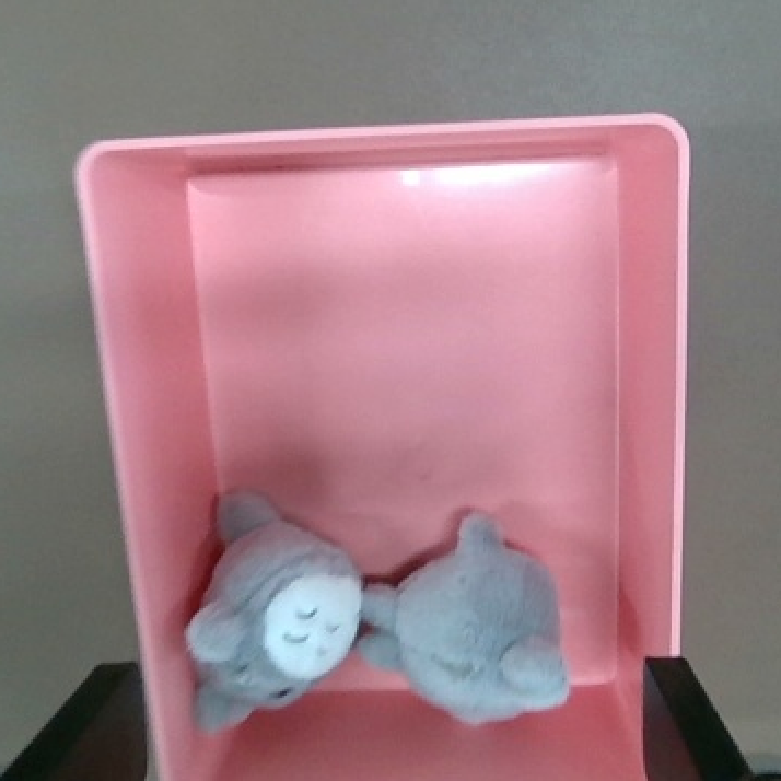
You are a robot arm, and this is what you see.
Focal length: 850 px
Question: Alignment to the pink plastic bin at <392, 329>, two components please: lateral and vertical.
Answer: left by 1.6 cm, up by 4.7 cm

Question: Tell me how far into the scene the grey plush toy at <471, 626> sits, measured from the camera.
Answer: 40.8 cm

Question: In gripper-forward terms, how far away is the pink plastic bin at <392, 329> from the tips?
Answer: 28.3 cm

Question: L/R offset to the grey plush toy at <471, 626> from the tips?
Answer: right by 2.4 cm

